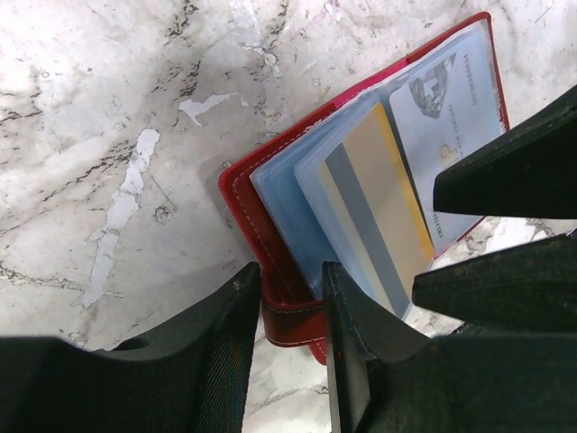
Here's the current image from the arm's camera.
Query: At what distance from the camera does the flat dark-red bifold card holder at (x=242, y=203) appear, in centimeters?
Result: Around 14.4 cm.
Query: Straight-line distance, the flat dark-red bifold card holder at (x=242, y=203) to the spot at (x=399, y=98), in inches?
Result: Close to 3.2 in.
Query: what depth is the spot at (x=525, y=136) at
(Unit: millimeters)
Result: Roughly 110 mm.
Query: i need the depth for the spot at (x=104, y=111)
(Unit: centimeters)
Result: Around 12.5 cm.
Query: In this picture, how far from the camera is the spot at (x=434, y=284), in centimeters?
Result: Roughly 10.7 cm.
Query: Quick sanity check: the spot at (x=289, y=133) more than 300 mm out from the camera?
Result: No.
